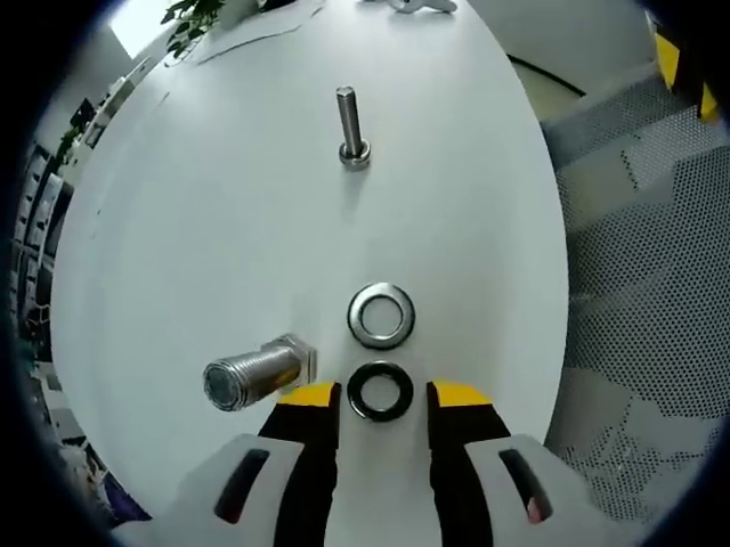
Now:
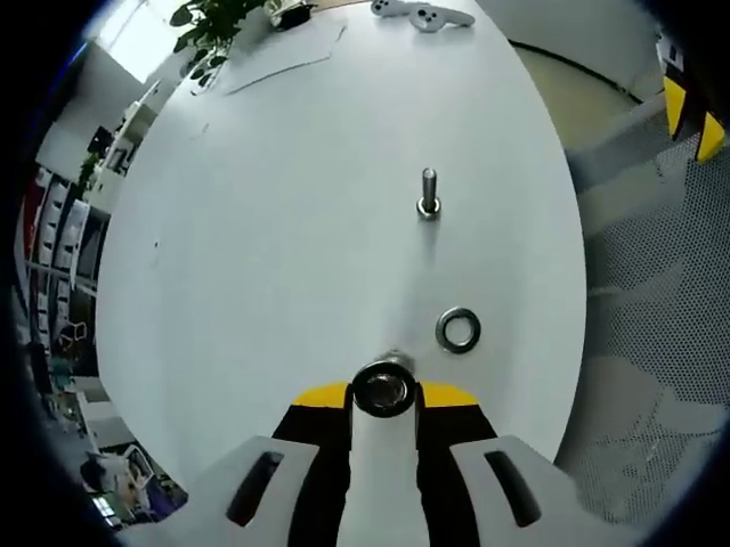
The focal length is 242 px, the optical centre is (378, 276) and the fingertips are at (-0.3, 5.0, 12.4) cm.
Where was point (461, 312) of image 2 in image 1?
[387, 293]
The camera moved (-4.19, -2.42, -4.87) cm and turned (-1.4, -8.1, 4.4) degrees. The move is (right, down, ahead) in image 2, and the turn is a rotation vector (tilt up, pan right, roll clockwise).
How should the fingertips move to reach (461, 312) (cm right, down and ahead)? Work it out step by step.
Match in image 1: (387, 293)
Lens distortion: too large to triangulate
Depth by eye ≈ 18.7 cm
Right of the camera ≈ 6.8 cm
Down from the camera ≈ 3.0 cm
From the fingertips = (right, down, depth) - fingertips = (6.8, 3.0, 18.7) - (-0.3, 5.0, 12.4) = (7.1, -2.0, 6.3) cm
Would the fingertips close on that exact spot? no
